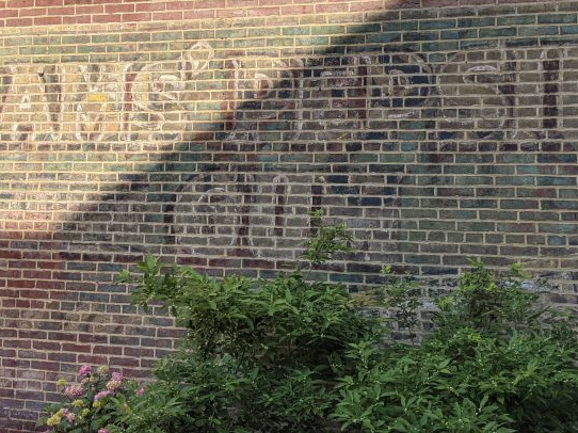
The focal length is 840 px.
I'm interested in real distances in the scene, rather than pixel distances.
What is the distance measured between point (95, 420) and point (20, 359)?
1.36 meters

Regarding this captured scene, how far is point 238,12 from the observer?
5.90 m

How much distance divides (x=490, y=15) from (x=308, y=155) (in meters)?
1.52

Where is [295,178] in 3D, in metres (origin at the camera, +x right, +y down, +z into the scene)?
(0.05, -0.26, 5.76)

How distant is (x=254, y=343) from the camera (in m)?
4.95

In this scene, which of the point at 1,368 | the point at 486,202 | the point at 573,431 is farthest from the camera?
the point at 1,368

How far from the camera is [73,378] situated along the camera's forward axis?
617cm

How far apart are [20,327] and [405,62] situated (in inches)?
136

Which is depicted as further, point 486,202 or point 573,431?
point 486,202

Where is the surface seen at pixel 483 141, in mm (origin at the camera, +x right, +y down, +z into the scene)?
(1263, -489, 5405)

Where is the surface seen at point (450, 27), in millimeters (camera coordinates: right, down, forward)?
(1077, -1260, 5487)

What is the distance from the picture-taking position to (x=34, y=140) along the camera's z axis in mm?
6335

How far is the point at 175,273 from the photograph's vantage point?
17.8 feet

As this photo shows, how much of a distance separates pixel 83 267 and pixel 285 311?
2.06 meters

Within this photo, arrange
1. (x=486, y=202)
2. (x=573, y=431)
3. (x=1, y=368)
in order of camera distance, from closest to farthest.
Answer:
(x=573, y=431)
(x=486, y=202)
(x=1, y=368)

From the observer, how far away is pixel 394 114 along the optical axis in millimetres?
5575

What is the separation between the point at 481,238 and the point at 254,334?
161 centimetres

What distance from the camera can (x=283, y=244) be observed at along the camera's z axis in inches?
227

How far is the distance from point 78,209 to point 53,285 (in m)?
0.59

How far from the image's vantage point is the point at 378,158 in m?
5.60

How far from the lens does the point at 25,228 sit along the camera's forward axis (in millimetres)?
6359

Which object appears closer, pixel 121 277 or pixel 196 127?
pixel 121 277
